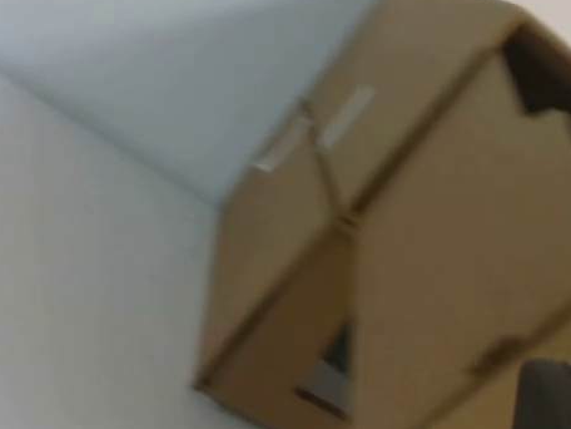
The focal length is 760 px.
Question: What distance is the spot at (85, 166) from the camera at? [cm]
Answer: The camera is 64.6 cm from the spot at (85, 166).

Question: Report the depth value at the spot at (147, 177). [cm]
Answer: 71.1 cm.

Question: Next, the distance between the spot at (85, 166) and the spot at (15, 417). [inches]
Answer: I'd say 12.7 in.

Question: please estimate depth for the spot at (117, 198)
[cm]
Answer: Somewhere near 63.1 cm.

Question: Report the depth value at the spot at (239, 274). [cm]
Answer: Maybe 53.0 cm.

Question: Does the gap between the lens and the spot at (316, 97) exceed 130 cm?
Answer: No

